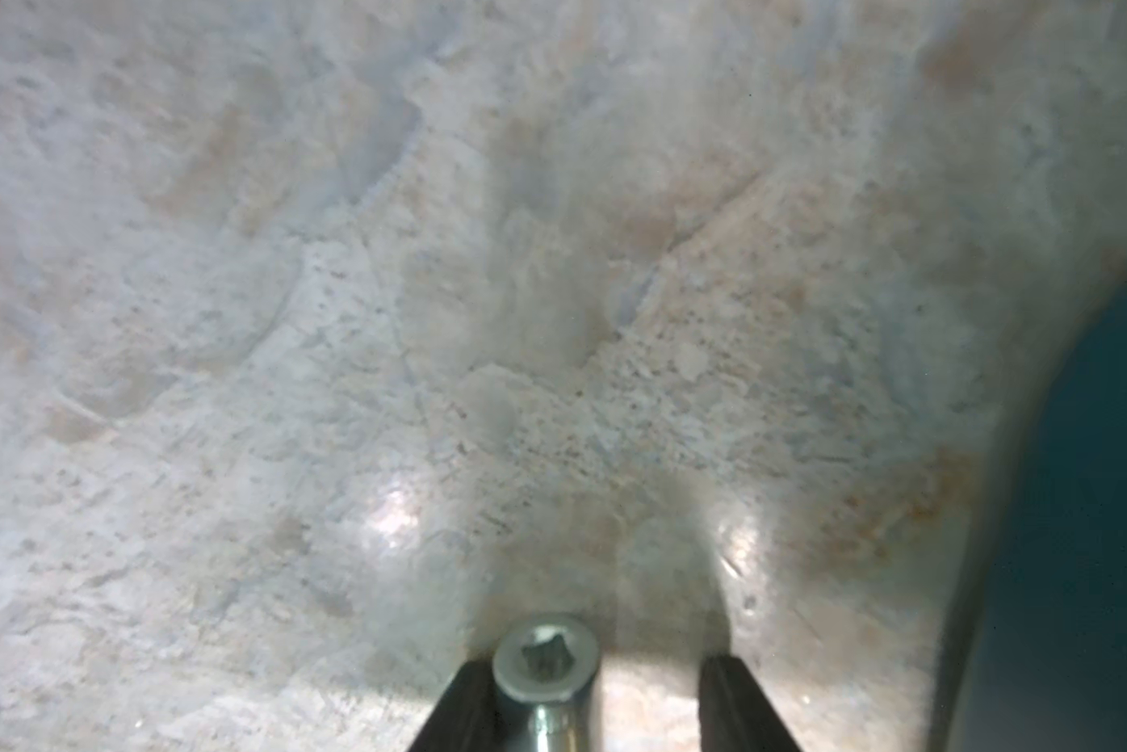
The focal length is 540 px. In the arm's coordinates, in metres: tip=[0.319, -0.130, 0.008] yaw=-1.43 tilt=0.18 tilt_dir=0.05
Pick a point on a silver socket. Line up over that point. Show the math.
Silver socket: at (549, 653)
Spot straight below the gripper: (602, 684)
Gap right in the image ≈ -0.009 m
Gap up in the image ≈ 0.009 m
Image right, in the arm's axes = (cos(yaw), sin(yaw)) = (cos(-1.43), sin(-1.43)) = (0.140, -0.990)
Image up, in the arm's axes = (-sin(yaw), cos(yaw)) = (0.990, 0.140)
Move = gap right · image right + gap up · image up = -0.009 · (0.140, -0.990) + 0.009 · (0.990, 0.140) = (0.008, 0.010) m
Target = tip + move = (0.319, -0.130) + (0.008, 0.010) = (0.327, -0.120) m
Distance to move = √(0.008² + 0.010²) = 0.013 m
Lined up to begin with (within 0.02 m)? 0.013 < 0.02, so yes
